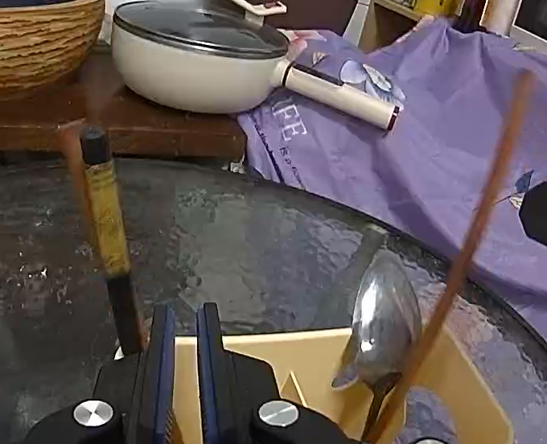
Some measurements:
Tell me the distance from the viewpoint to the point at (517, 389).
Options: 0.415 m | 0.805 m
0.415 m
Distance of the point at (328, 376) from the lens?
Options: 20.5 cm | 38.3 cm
20.5 cm
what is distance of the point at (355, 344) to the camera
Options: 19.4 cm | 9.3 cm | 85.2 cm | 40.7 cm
19.4 cm
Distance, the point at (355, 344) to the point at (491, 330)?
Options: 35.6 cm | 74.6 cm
35.6 cm
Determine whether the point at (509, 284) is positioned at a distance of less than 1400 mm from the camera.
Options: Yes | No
Yes
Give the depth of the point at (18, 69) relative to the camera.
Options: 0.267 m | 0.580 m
0.580 m
